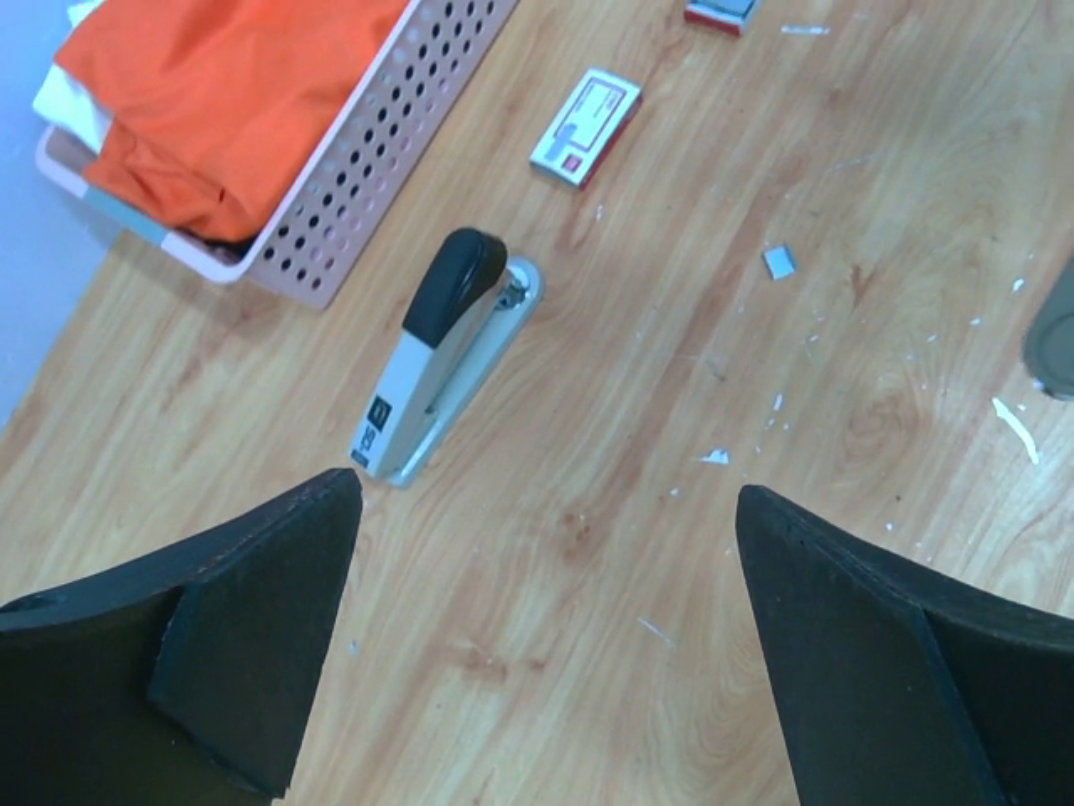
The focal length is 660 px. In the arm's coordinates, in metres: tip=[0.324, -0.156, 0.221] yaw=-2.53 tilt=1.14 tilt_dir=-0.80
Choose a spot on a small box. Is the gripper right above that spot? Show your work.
Small box: pixel (601, 104)
Going straight down, the gripper lands at: (677, 536)
Offset right in the picture ≈ -0.035 m
Offset up in the picture ≈ 0.250 m
Picture right, in the arm's axes = (cos(yaw), sin(yaw)) = (cos(-2.53), sin(-2.53)) = (-0.819, -0.574)
Picture up, in the arm's axes = (-sin(yaw), cos(yaw)) = (0.574, -0.819)
Move = offset right × picture right + offset up × picture up = -0.035 × (-0.819, -0.574) + 0.250 × (0.574, -0.819) = (0.172, -0.185) m
Goal = tip + move = (0.324, -0.156) + (0.172, -0.185) = (0.496, -0.341) m
Length of the move = √(0.172² + (-0.185)²) = 0.253 m
Lined up (within 0.02 m)? 0.253 ≥ 0.02, so no
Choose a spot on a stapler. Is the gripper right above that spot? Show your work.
Stapler: pixel (479, 293)
Going straight down, the gripper lands at: (677, 536)
Offset right in the picture ≈ -0.091 m
Offset up in the picture ≈ 0.121 m
Picture right, in the arm's axes = (cos(yaw), sin(yaw)) = (cos(-2.53), sin(-2.53)) = (-0.819, -0.574)
Picture up, in the arm's axes = (-sin(yaw), cos(yaw)) = (0.574, -0.819)
Move = offset right × picture right + offset up × picture up = -0.091 × (-0.819, -0.574) + 0.121 × (0.574, -0.819) = (0.144, -0.047) m
Goal = tip + move = (0.324, -0.156) + (0.144, -0.047) = (0.468, -0.203) m
Length of the move = √(0.144² + (-0.047)²) = 0.151 m
Lined up (within 0.02 m)? 0.151 ≥ 0.02, so no
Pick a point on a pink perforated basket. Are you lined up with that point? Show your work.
Pink perforated basket: pixel (304, 256)
Going straight down, the gripper lands at: (677, 536)
Offset right in the picture ≈ -0.206 m
Offset up in the picture ≈ 0.159 m
Picture right, in the arm's axes = (cos(yaw), sin(yaw)) = (cos(-2.53), sin(-2.53)) = (-0.819, -0.574)
Picture up, in the arm's axes = (-sin(yaw), cos(yaw)) = (0.574, -0.819)
Move = offset right × picture right + offset up × picture up = -0.206 × (-0.819, -0.574) + 0.159 × (0.574, -0.819) = (0.260, -0.012) m
Goal = tip + move = (0.324, -0.156) + (0.260, -0.012) = (0.584, -0.168) m
Length of the move = √(0.260² + (-0.012)²) = 0.260 m
Lined up (within 0.02 m)? 0.260 ≥ 0.02, so no
